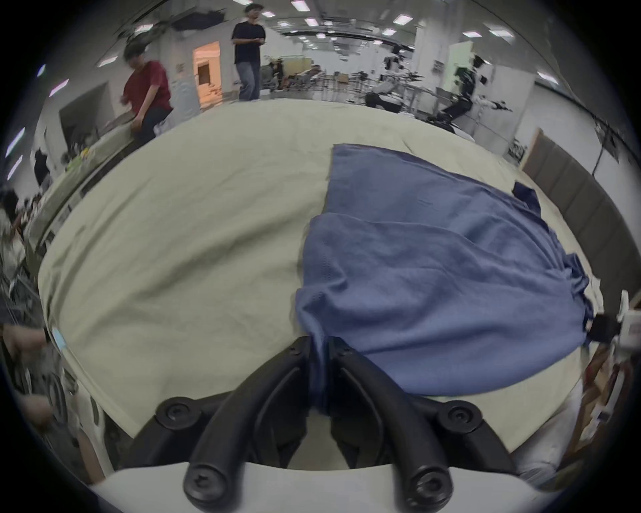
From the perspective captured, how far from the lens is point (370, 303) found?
0.15 m

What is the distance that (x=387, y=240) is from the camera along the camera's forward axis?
0.636 feet

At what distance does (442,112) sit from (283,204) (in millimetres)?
2875

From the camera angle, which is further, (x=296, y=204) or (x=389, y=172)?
(x=389, y=172)

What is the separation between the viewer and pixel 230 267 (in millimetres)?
145

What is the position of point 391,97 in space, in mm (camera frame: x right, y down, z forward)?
(1397, -3146, 2688)

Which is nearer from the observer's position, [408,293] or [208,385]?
[208,385]

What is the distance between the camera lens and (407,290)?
0.16 m

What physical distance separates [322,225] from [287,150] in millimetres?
177

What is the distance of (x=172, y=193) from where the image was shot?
199mm

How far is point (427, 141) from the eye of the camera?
1.409 ft

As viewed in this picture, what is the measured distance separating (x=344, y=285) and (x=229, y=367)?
109 mm

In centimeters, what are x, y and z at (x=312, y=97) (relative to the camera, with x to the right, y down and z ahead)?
(-20.3, -418.2, 380.2)

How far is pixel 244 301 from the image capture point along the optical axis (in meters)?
0.13

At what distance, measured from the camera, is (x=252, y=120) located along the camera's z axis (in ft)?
1.36

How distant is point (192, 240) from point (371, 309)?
0.566 ft

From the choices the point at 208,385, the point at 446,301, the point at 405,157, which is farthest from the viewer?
the point at 405,157

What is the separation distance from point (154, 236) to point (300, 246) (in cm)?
16.5

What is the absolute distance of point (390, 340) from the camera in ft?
0.45

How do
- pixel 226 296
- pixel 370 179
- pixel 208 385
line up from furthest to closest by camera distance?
pixel 370 179 → pixel 226 296 → pixel 208 385

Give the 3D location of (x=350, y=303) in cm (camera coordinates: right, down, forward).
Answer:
(2.4, 3.7, 14.7)

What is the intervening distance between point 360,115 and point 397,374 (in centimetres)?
72.1

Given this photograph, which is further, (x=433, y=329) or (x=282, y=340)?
(x=433, y=329)
